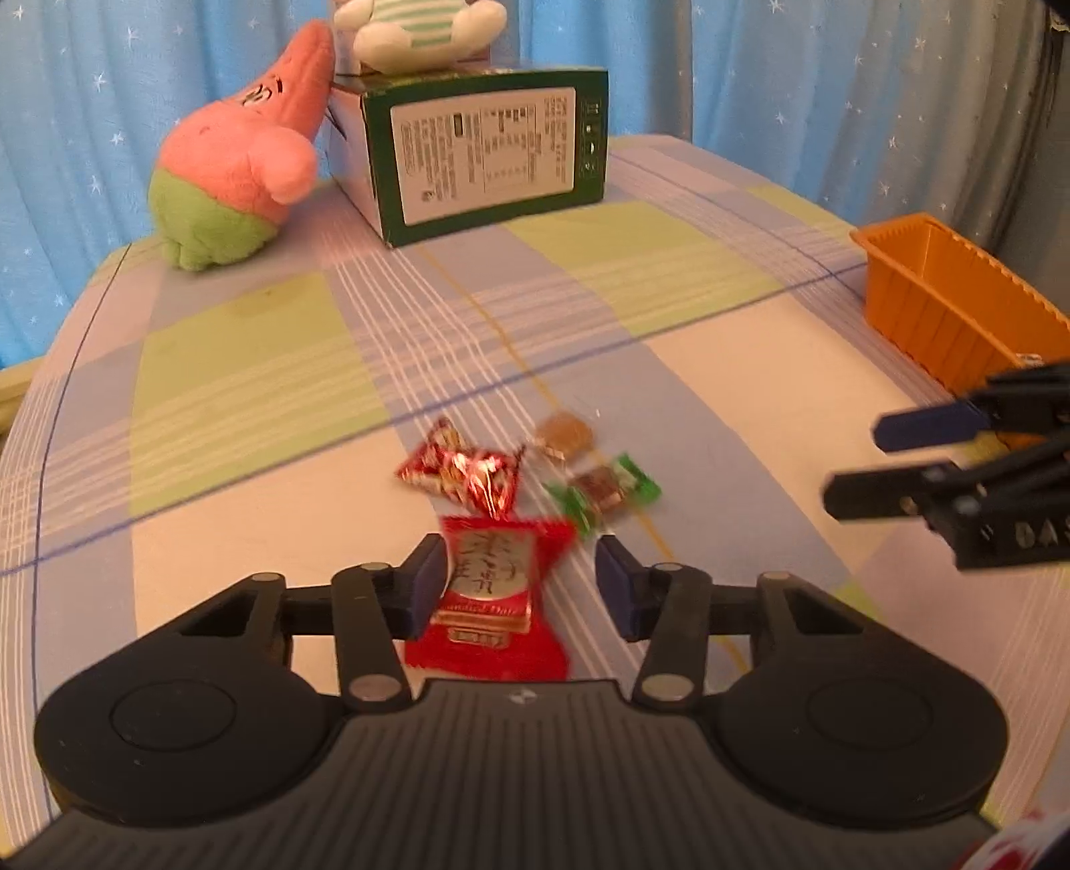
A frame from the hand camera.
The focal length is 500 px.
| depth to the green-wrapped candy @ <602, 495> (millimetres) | 195 |
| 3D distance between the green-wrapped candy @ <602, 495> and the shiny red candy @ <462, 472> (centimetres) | 5.8 |
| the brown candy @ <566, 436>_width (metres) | 0.026 |
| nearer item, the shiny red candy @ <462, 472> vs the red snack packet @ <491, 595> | red snack packet |
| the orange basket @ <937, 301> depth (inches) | 9.0 |
